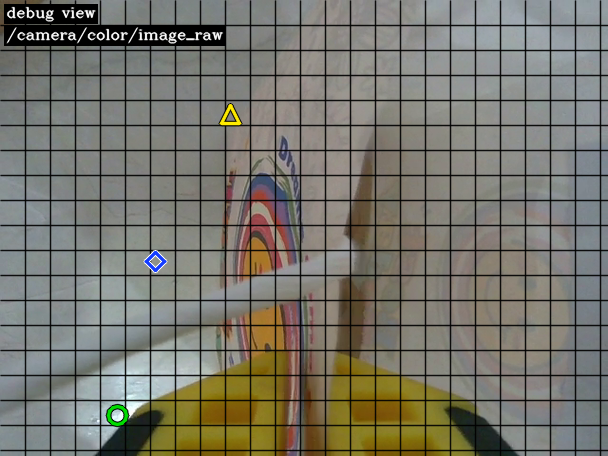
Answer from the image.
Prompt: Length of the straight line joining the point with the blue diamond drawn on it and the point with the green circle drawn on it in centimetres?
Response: 12.8 centimeters

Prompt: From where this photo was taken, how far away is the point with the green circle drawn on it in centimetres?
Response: 29.7 centimeters

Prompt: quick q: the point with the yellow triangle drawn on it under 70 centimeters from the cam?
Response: Yes

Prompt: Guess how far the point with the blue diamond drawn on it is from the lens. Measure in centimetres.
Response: 30.0 centimeters

